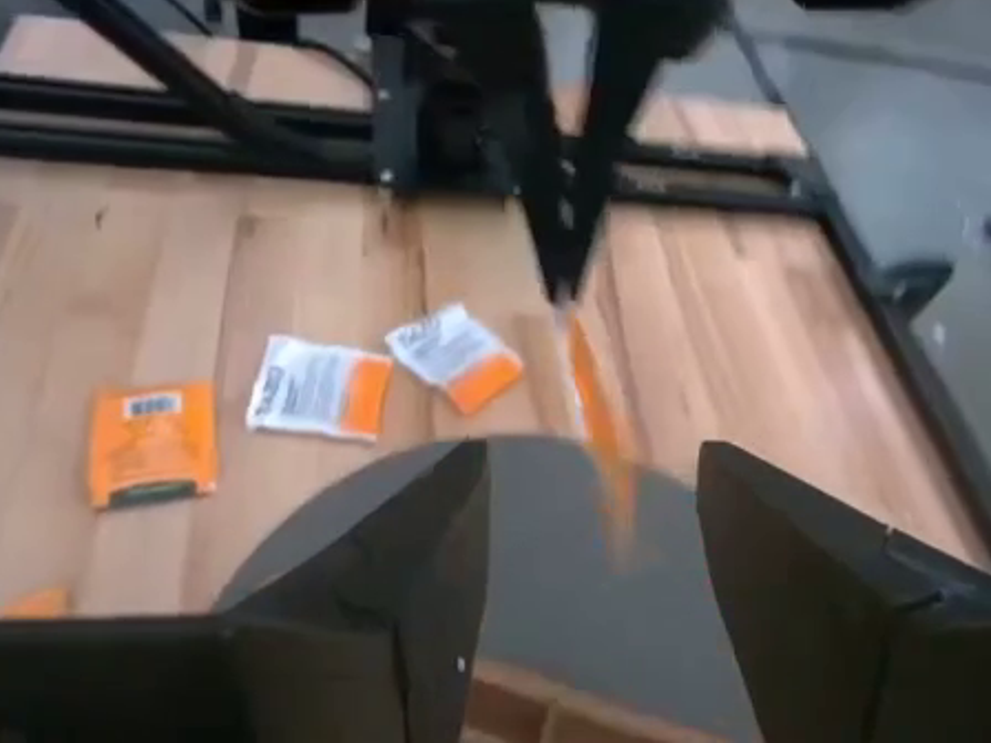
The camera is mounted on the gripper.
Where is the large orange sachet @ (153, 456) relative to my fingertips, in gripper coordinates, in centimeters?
22.7 to the left; 14.3 down; 26.2 forward

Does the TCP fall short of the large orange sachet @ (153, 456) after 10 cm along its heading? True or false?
true

